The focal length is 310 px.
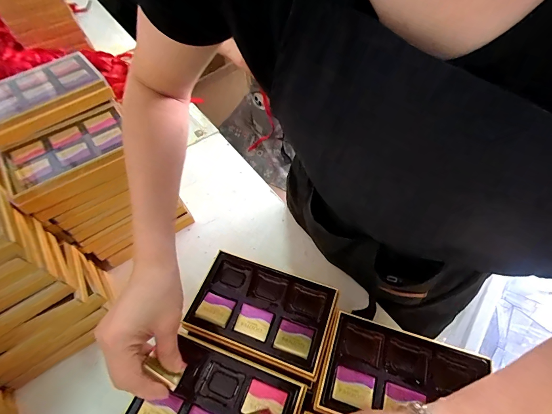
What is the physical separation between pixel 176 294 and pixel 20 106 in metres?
0.37

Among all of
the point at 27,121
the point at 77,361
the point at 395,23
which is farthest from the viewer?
the point at 77,361

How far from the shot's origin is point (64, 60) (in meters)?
0.51

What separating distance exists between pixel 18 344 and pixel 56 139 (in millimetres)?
281

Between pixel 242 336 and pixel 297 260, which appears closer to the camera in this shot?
pixel 242 336

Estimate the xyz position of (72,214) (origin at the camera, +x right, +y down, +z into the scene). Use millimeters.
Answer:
(-302, 12, 476)

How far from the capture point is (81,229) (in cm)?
50.4

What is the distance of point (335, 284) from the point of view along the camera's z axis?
22.25 inches

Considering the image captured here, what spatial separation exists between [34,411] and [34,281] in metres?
0.25

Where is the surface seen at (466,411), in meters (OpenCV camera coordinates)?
(0.133, 0.143, 0.217)

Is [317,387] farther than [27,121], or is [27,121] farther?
[27,121]

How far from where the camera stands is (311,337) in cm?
35.2

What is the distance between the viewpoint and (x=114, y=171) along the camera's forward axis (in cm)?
45.6

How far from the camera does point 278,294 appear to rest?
39.0cm

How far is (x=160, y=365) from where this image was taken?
0.994 feet

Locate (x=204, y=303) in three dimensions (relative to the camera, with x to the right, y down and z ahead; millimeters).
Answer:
(-84, 114, 375)

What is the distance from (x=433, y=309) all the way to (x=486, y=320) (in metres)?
0.11

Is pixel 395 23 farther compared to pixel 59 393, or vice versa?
pixel 59 393

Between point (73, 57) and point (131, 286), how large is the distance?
0.43 m

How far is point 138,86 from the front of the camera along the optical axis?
0.34 metres

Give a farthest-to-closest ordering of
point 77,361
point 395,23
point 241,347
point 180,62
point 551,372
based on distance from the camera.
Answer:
point 77,361 → point 241,347 → point 180,62 → point 551,372 → point 395,23

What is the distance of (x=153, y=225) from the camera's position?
0.31 m

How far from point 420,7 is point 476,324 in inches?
20.93
